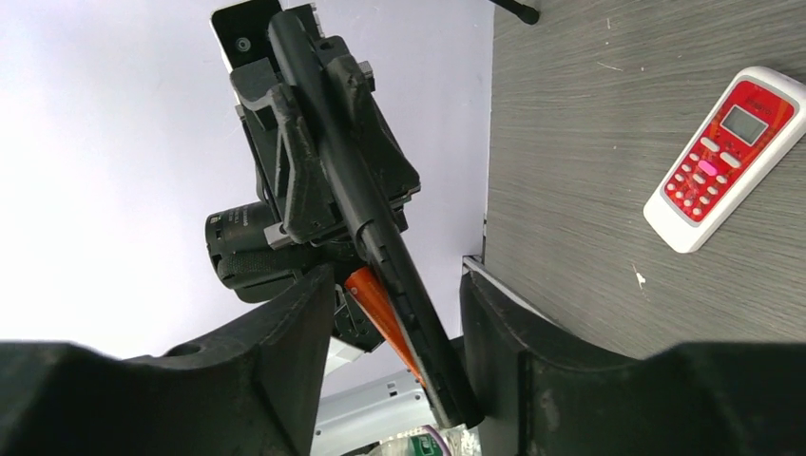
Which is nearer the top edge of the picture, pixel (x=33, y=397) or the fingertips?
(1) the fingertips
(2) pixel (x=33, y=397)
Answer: 1
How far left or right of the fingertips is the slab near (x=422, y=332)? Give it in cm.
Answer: Right: 0.8 centimeters.
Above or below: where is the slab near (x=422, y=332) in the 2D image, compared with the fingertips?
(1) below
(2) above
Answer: 1
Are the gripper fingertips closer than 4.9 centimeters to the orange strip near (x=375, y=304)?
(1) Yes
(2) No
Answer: 1
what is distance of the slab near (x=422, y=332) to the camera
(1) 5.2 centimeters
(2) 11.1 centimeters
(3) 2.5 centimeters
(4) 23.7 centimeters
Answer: 2
